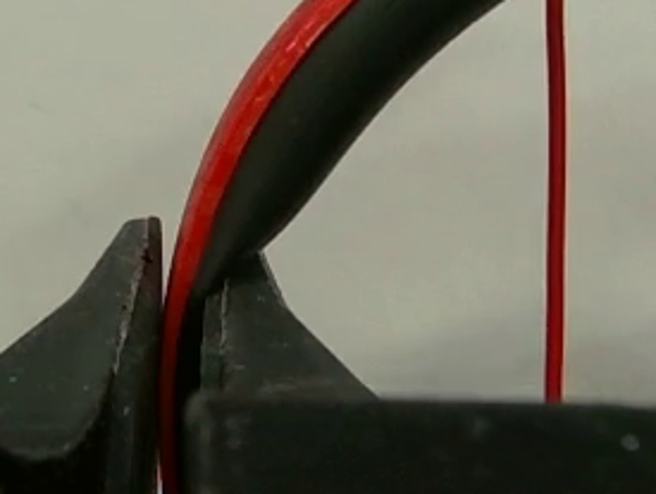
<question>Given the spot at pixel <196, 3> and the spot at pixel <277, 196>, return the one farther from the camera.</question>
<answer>the spot at pixel <196, 3></answer>
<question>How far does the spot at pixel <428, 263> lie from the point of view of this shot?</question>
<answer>36.3 cm</answer>
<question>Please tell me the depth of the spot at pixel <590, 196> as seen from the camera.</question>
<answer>36.2 cm</answer>
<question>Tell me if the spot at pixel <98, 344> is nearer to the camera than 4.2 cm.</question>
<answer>no</answer>
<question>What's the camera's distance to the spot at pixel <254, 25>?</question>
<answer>39.8 cm</answer>
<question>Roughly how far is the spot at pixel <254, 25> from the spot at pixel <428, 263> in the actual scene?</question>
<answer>12.8 cm</answer>
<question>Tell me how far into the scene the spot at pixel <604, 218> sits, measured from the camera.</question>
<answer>35.9 cm</answer>
